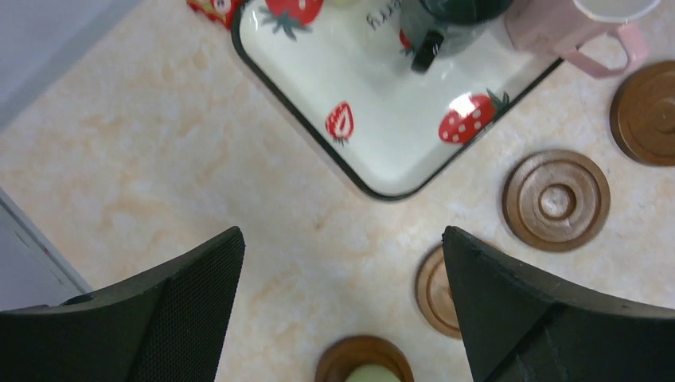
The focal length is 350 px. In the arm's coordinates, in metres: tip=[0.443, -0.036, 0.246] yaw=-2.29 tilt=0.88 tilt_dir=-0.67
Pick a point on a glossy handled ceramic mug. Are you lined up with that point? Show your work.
Glossy handled ceramic mug: at (552, 25)
Where the gripper would land if lowered vertically: (355, 210)
Offset right in the picture ≈ 0.166 m
Offset up in the picture ≈ 0.159 m
Picture right, in the arm's axes = (cos(yaw), sin(yaw)) = (cos(-2.29), sin(-2.29)) = (-0.659, -0.752)
Picture up, in the arm's axes = (-sin(yaw), cos(yaw)) = (0.752, -0.659)
Move = offset right · picture right + offset up · picture up = 0.166 · (-0.659, -0.752) + 0.159 · (0.752, -0.659) = (0.010, -0.230) m
Target = tip + move = (0.443, -0.036) + (0.010, -0.230) = (0.453, -0.266) m
Distance to move = √(0.010² + (-0.230)²) = 0.230 m
Lined up (within 0.02 m)? 0.230 ≥ 0.02, so no
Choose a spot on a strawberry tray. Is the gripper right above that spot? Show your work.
Strawberry tray: at (392, 118)
Where the gripper would land if lowered vertically: (355, 210)
Offset right in the picture ≈ 0.041 m
Offset up in the picture ≈ 0.098 m
Picture right, in the arm's axes = (cos(yaw), sin(yaw)) = (cos(-2.29), sin(-2.29)) = (-0.659, -0.752)
Picture up, in the arm's axes = (-sin(yaw), cos(yaw)) = (0.752, -0.659)
Move = offset right · picture right + offset up · picture up = 0.041 · (-0.659, -0.752) + 0.098 · (0.752, -0.659) = (0.047, -0.095) m
Target = tip + move = (0.443, -0.036) + (0.047, -0.095) = (0.490, -0.131) m
Distance to move = √(0.047² + (-0.095)²) = 0.106 m
Lined up (within 0.02 m)? 0.106 ≥ 0.02, so no
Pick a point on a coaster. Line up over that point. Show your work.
Coaster: at (556, 190)
Where the gripper would land if lowered vertically: (355, 210)
Offset right in the picture ≈ 0.215 m
Offset up in the picture ≈ 0.022 m
Picture right, in the arm's axes = (cos(yaw), sin(yaw)) = (cos(-2.29), sin(-2.29)) = (-0.659, -0.752)
Picture up, in the arm's axes = (-sin(yaw), cos(yaw)) = (0.752, -0.659)
Move = offset right · picture right + offset up · picture up = 0.215 · (-0.659, -0.752) + 0.022 · (0.752, -0.659) = (-0.125, -0.176) m
Target = tip + move = (0.443, -0.036) + (-0.125, -0.176) = (0.318, -0.212) m
Distance to move = √((-0.125)² + (-0.176)²) = 0.216 m
Lined up already (within 0.02 m)? 0.216 ≥ 0.02, so no
